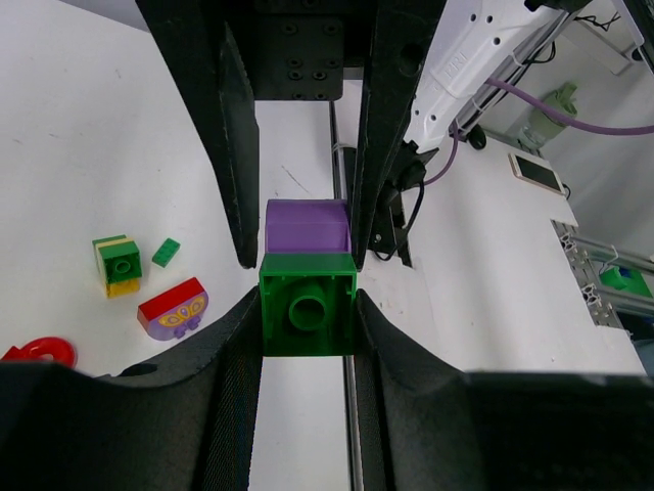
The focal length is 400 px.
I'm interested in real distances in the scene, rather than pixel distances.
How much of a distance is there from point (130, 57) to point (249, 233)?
58.4 centimetres

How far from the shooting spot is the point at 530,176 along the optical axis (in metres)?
0.91

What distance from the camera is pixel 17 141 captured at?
1.479ft

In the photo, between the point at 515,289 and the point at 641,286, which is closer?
the point at 515,289

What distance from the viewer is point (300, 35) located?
0.14 meters

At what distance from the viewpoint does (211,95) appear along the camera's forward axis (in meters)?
0.12

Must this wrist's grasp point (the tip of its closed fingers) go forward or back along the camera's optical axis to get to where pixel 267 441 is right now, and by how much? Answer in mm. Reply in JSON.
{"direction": "forward", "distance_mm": 245}

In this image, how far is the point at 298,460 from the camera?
1.302 ft

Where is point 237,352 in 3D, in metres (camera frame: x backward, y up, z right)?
(-0.097, -0.025, -0.021)

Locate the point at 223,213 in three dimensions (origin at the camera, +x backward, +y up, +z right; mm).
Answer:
(-516, 45, -132)

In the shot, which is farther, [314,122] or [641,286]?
[641,286]

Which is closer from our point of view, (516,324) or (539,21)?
(539,21)

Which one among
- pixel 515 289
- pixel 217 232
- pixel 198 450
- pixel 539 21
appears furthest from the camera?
pixel 515 289

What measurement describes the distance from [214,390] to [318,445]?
37.8cm

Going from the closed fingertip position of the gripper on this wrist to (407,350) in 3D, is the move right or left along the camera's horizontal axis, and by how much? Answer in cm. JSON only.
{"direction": "right", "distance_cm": 2.4}

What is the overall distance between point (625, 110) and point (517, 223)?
1.549ft

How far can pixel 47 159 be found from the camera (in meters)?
0.45

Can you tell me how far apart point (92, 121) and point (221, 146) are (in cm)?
47.6

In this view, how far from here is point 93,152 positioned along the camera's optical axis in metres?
0.48

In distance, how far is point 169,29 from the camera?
112 millimetres

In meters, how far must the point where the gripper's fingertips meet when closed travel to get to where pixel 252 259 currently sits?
0.03

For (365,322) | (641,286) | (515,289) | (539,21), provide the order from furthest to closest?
(641,286) > (515,289) > (539,21) > (365,322)

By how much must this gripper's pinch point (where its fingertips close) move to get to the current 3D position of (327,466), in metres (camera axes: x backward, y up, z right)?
(-0.256, -0.205, 0.008)

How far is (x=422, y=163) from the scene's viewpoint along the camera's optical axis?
527 mm

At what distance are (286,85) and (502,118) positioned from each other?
92.6 centimetres

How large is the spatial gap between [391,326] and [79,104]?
1.858 ft

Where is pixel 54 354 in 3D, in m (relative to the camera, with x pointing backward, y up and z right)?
(-0.352, -0.095, -0.241)
